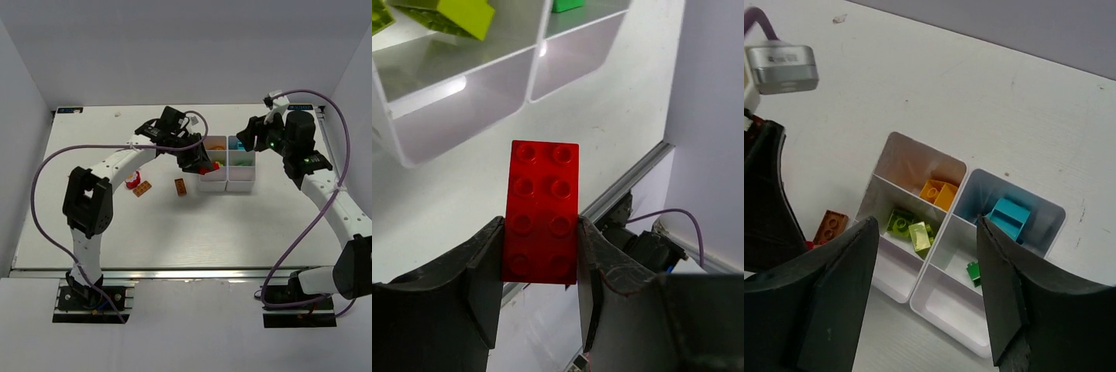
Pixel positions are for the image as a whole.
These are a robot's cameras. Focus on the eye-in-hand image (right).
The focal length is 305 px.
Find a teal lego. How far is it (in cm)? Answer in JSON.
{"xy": [1010, 216], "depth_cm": 28.1}
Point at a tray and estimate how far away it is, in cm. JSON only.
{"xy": [959, 298], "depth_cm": 36.9}
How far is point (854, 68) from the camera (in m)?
0.546
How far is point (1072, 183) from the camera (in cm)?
41.0
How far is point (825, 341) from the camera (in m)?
0.084
